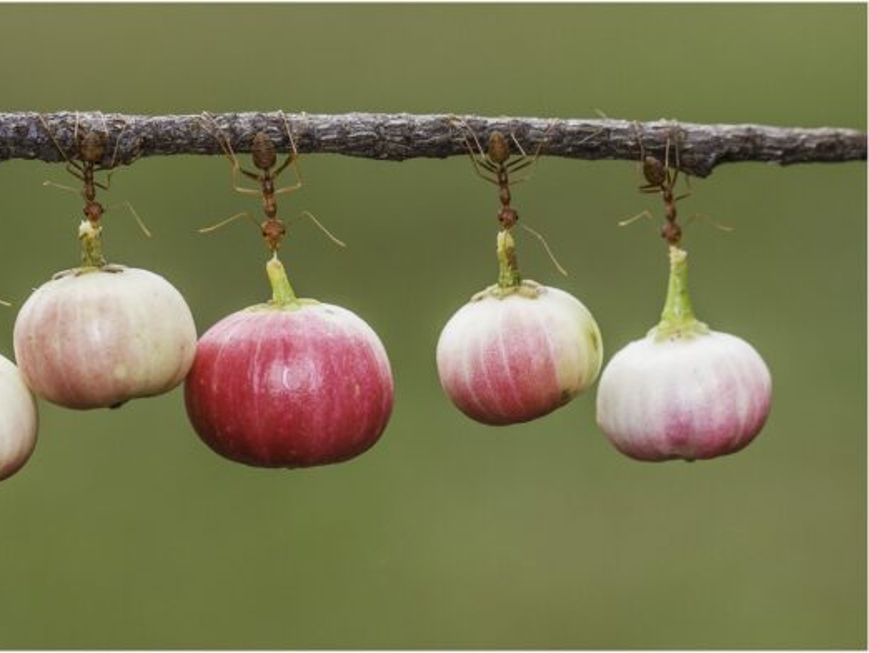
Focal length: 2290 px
### Find the true width of the pale pink fruit at pixel [683, 387]. Give it in cm. Tell me briefly.
Best guess: 1.1 centimetres.

### If I'm looking through this camera, how far away is the pale pink fruit at pixel [683, 387]? Give it in cm. Tell me briefly.
The camera is 15.6 centimetres from the pale pink fruit at pixel [683, 387].

